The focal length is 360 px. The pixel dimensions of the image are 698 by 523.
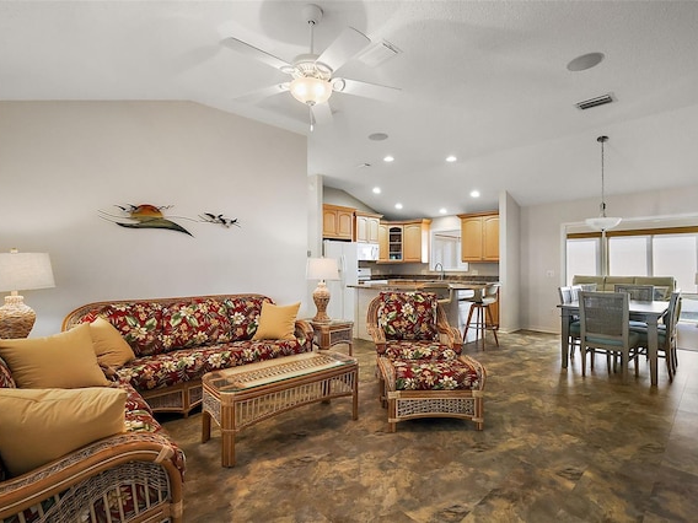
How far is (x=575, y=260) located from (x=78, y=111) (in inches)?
337

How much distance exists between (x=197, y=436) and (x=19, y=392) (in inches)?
61.9

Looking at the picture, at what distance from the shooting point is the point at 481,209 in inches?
277

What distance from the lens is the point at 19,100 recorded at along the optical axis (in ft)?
9.47

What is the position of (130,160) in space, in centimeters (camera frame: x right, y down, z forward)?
(-201, -94, 337)

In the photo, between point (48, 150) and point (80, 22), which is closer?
point (80, 22)

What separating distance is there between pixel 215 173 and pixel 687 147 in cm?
553

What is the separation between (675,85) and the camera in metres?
3.21

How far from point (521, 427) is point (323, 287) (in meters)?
2.32

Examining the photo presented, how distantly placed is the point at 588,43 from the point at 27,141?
4.32m

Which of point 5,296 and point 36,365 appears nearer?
point 36,365

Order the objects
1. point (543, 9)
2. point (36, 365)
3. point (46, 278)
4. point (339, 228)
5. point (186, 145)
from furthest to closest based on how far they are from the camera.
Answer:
point (339, 228) > point (186, 145) > point (46, 278) > point (543, 9) > point (36, 365)

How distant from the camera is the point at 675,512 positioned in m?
1.72

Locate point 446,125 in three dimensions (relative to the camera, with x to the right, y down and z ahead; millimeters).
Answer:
(1128, -1562, 4133)

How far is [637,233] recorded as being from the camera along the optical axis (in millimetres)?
7189

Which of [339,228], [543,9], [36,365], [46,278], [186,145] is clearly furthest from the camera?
[339,228]

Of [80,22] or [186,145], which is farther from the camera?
[186,145]

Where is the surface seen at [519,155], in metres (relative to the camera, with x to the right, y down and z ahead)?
(2.45, -1.53, 5.14)

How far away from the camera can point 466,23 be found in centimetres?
234

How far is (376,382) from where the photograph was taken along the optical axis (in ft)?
12.1

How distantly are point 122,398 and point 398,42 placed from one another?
2663 mm

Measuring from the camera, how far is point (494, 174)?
5.77 metres

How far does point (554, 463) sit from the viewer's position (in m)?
2.15
